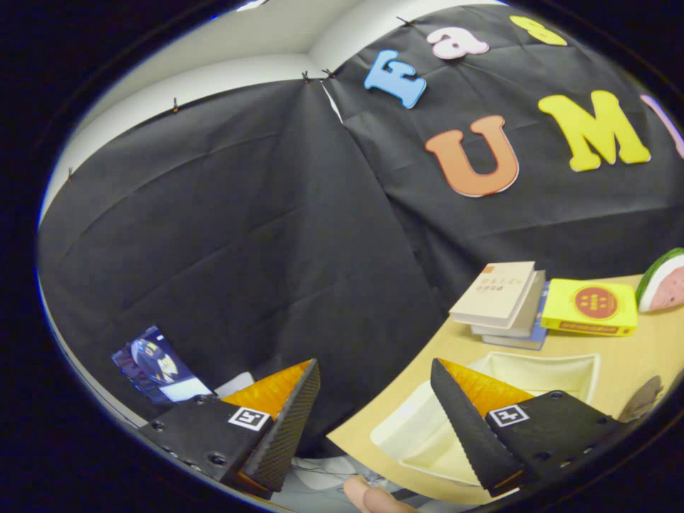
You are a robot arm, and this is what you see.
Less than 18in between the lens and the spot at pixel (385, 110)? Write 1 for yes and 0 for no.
0
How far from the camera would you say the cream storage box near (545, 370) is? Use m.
0.208m.
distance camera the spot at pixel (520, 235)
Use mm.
652mm.
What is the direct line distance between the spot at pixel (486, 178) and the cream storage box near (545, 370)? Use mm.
747mm.
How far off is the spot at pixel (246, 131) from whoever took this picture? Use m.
0.795m.
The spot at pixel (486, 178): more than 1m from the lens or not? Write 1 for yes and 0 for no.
0
